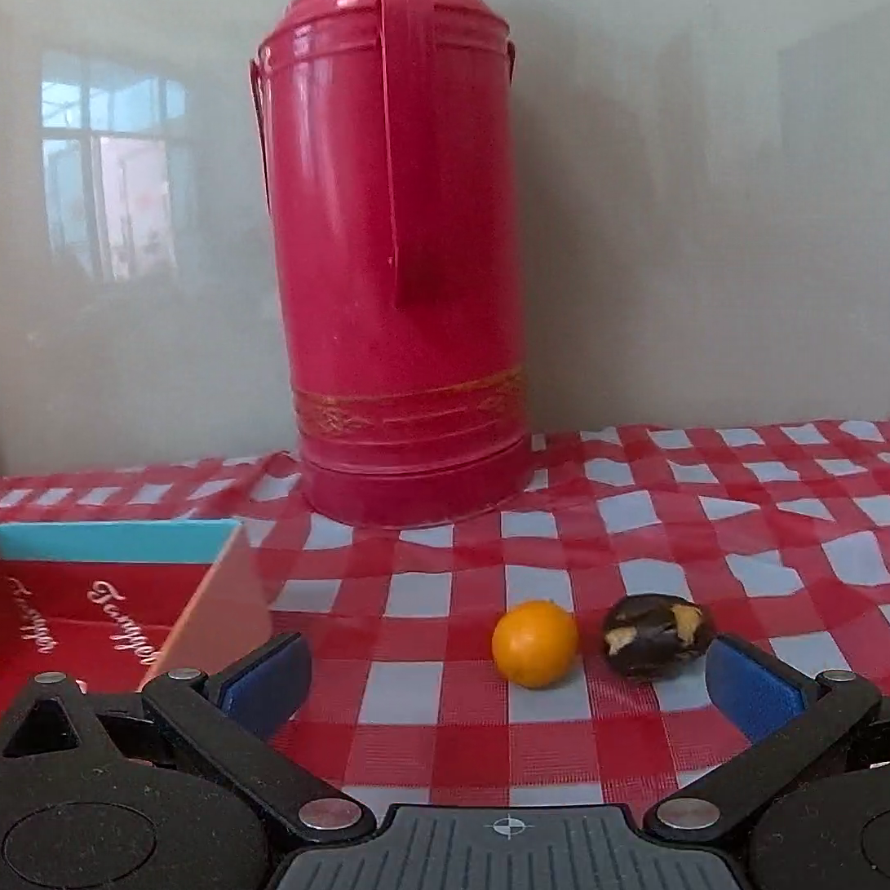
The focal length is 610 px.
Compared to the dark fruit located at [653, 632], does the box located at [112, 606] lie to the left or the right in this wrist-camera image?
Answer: Left.
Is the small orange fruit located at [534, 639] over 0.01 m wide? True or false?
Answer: True.
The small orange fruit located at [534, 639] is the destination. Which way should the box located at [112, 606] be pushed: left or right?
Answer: Right.
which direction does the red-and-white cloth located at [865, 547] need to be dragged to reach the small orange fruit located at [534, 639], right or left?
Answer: Left.
